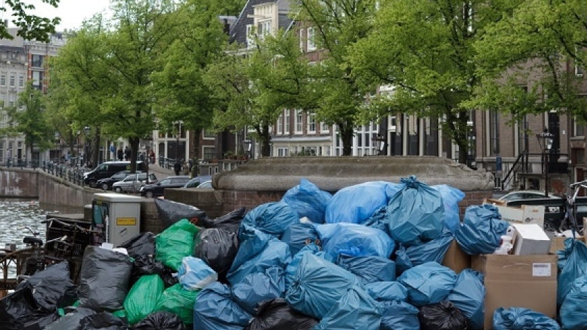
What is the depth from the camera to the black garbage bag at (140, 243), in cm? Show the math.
Opposite edges: (121, 246), (155, 246)
True size across the view ≈ 35.0 cm
Size in pixels = 155 - 121 = 34 px
Focal length ≈ 1030 px
Distance from the camera = focal length * true size / size in pixels = 1030 * 35.0 / 34 = 1060.3 cm
